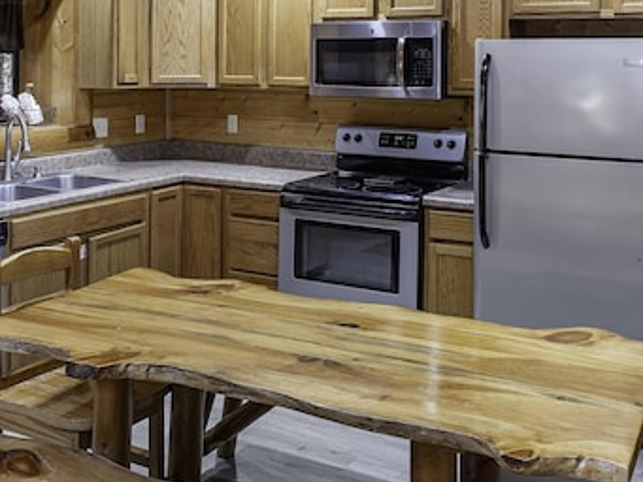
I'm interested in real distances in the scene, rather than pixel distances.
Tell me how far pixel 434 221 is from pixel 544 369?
2.13 metres

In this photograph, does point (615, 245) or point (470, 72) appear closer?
point (615, 245)

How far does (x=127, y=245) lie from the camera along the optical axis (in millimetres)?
4678

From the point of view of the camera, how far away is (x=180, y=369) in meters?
2.28

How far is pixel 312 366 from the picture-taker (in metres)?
2.35

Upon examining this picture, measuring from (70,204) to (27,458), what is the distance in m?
2.12

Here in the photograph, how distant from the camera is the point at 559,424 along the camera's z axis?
205 cm

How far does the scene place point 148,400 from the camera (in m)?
2.91

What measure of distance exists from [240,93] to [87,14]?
3.61ft

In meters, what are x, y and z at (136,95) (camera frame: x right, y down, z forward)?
(-1.10, -0.87, 5.61)

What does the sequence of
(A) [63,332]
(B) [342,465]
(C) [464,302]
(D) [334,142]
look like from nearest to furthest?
(A) [63,332] → (B) [342,465] → (C) [464,302] → (D) [334,142]

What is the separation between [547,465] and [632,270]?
2.22 meters

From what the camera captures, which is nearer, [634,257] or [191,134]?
[634,257]

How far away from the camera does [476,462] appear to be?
2.54 m

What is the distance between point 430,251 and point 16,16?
2483 millimetres

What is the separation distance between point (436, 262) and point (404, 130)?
0.92 m

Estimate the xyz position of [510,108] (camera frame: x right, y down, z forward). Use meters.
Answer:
(0.78, -0.56, 4.08)

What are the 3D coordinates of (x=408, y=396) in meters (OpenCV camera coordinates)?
(0.19, 0.34, 2.17)

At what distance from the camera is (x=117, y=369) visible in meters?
2.30

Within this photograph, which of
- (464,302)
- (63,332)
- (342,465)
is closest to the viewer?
(63,332)

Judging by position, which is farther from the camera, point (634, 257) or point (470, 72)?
point (470, 72)

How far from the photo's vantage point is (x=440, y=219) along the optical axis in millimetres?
4471

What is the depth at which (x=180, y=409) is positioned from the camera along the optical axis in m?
2.89
